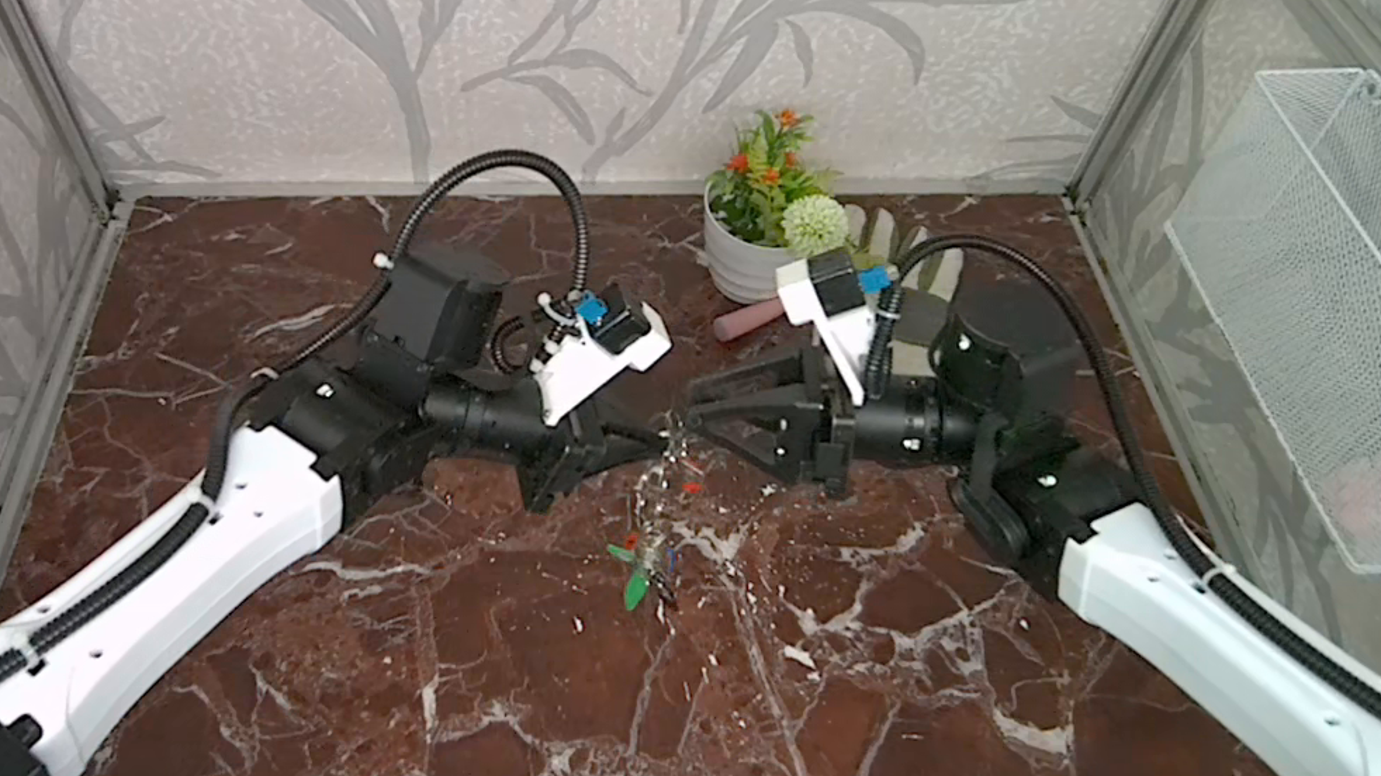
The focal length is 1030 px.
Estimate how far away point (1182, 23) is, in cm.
107.5
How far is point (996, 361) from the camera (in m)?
0.589
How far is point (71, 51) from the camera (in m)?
1.123
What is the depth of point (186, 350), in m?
1.100
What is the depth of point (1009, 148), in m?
1.252
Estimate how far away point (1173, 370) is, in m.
1.130
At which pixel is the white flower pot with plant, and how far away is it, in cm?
(765, 208), 103.0 cm
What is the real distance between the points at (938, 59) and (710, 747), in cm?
76.4
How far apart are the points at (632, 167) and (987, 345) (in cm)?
72.0
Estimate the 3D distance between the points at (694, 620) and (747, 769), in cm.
12.7
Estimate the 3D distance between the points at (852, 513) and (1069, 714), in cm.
23.4
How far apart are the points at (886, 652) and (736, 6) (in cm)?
65.5
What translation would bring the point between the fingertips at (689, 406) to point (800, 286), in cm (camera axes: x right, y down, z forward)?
5.8, -8.1, -6.7
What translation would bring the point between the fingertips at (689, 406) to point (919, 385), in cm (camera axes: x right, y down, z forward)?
14.4, -1.6, -2.3
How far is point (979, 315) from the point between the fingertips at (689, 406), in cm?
19.1
